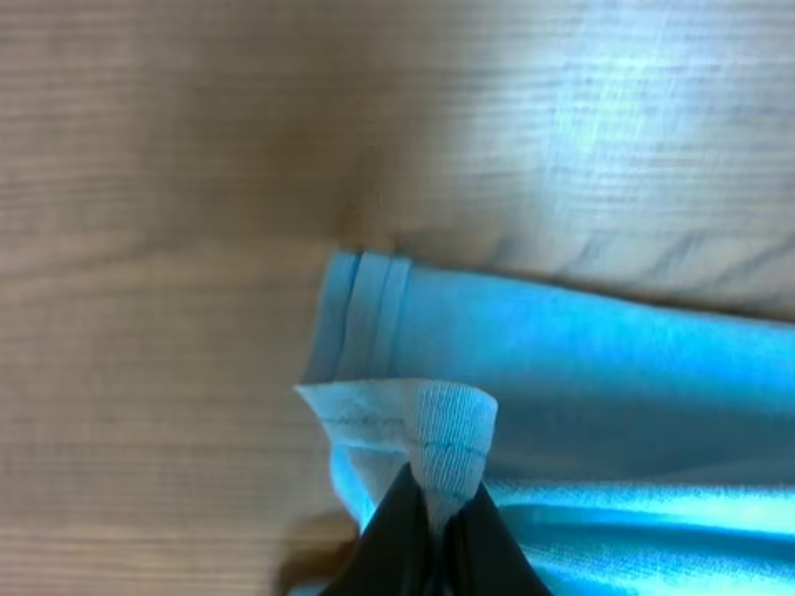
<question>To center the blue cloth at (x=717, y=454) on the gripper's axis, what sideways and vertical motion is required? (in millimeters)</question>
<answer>Shift 99 millimeters right and 61 millimeters down.</answer>
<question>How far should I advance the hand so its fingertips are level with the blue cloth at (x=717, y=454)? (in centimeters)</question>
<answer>Around 7.6 centimeters to go.</answer>
